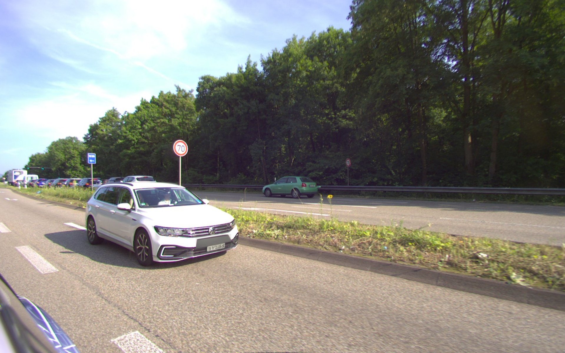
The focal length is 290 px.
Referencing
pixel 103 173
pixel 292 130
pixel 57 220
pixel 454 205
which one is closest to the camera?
pixel 57 220

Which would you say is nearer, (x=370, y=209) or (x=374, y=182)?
(x=370, y=209)

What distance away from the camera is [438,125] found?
68.8 feet

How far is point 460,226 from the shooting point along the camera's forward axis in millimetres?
7383

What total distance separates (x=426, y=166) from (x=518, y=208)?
9.51m

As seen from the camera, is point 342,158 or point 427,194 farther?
point 342,158

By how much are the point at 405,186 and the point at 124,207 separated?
1996 centimetres

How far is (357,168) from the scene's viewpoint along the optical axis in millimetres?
23076

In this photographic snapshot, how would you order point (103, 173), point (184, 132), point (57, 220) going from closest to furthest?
1. point (57, 220)
2. point (184, 132)
3. point (103, 173)

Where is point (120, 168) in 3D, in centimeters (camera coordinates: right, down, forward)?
(-3170, -129, 5907)

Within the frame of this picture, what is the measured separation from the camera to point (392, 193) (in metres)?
19.8

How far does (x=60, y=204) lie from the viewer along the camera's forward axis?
18.9 meters

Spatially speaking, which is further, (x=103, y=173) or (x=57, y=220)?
(x=103, y=173)

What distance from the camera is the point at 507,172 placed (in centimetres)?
1757

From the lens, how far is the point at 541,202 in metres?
13.5

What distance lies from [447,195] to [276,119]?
51.9 feet

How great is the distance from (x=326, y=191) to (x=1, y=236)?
14.4 metres

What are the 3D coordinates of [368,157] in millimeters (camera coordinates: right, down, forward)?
(7507, -1443, 24372)

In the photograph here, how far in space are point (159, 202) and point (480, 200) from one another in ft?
50.1

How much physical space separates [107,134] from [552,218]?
6804 centimetres

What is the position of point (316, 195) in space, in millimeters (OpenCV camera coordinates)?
(2307, 1147, 17583)

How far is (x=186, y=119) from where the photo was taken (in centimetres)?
4288

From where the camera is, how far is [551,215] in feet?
30.9
